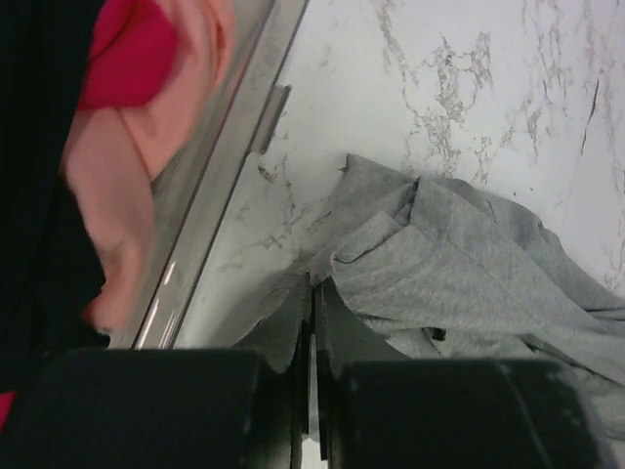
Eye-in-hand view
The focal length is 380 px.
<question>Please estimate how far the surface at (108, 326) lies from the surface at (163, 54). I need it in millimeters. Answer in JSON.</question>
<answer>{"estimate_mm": 139}</answer>
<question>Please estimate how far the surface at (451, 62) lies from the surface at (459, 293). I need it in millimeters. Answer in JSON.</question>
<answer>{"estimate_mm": 201}</answer>
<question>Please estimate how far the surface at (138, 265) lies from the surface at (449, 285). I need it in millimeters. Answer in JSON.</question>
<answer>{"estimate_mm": 196}</answer>
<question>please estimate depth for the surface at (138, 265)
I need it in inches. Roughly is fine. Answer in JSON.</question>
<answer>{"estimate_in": 8}</answer>
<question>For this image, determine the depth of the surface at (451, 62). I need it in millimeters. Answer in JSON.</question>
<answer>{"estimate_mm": 328}</answer>
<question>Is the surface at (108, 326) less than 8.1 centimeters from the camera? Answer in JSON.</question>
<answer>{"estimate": false}</answer>
